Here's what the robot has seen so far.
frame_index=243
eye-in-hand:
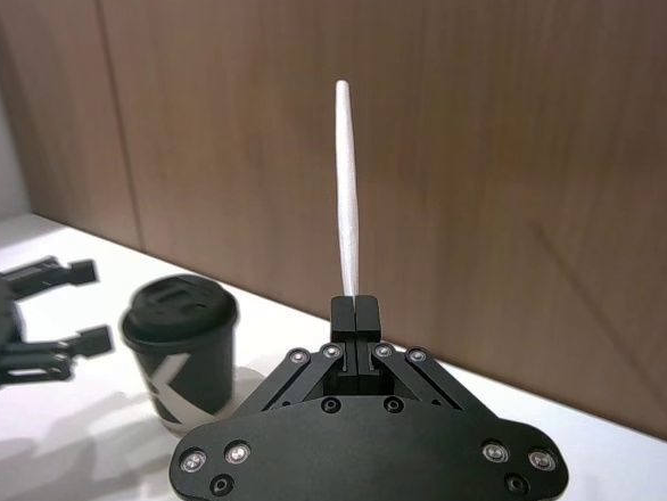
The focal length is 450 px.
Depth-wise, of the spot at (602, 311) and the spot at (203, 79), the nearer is the spot at (602, 311).
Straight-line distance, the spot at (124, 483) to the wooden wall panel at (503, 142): 38.2 cm.
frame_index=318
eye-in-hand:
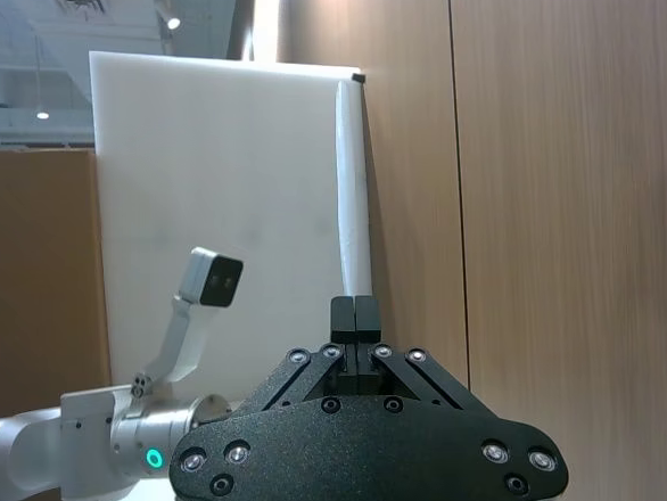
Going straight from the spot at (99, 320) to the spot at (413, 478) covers 80.9 cm.
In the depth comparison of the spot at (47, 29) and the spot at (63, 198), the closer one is the spot at (63, 198).
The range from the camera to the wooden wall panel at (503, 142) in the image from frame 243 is 34.0 cm.
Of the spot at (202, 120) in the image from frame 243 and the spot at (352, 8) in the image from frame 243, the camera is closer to the spot at (352, 8) in the image from frame 243.
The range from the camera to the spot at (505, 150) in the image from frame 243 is 34.1 cm.
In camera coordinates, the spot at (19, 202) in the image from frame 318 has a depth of 73.7 cm.
